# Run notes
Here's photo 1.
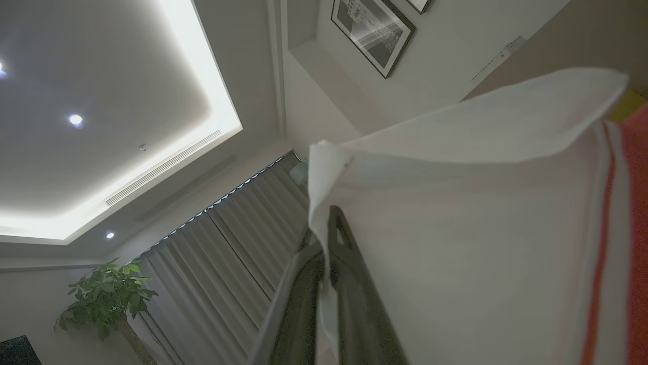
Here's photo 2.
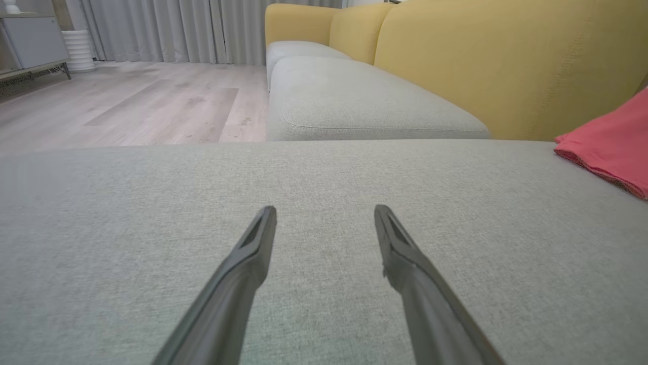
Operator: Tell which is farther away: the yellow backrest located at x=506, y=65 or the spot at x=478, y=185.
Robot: the yellow backrest located at x=506, y=65
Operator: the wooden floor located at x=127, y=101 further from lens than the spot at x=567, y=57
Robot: yes
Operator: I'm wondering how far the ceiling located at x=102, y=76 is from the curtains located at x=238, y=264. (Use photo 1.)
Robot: approx. 252 centimeters
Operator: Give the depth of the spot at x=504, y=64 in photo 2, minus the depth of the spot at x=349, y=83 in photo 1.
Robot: -139 centimeters
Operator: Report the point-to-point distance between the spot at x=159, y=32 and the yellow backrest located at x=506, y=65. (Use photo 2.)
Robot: approx. 357 centimeters
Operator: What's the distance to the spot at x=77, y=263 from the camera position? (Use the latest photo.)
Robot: approx. 15 centimeters
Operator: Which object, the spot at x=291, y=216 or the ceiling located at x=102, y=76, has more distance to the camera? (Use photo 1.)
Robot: the spot at x=291, y=216
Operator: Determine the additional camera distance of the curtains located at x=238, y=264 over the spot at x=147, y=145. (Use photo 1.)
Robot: approx. 102 centimeters
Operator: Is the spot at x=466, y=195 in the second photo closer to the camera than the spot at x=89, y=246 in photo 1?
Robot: yes
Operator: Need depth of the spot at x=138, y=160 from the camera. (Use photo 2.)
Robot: approx. 27 centimeters
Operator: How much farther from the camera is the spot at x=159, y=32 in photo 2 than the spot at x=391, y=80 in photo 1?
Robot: 107 centimeters
